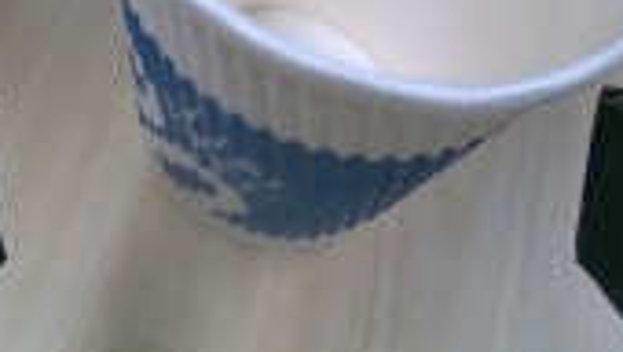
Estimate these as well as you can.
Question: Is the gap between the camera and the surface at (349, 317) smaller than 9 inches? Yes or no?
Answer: yes

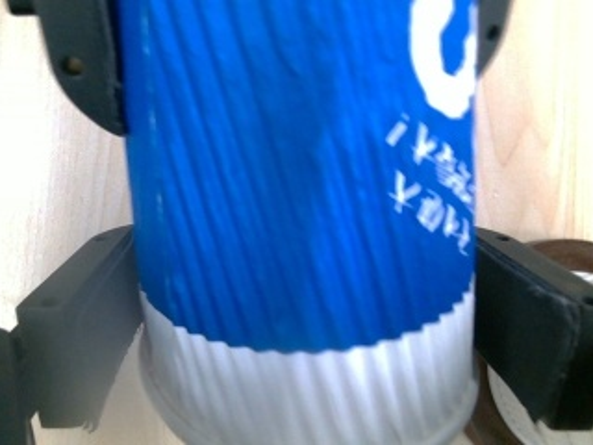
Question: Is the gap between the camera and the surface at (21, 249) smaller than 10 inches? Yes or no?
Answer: yes

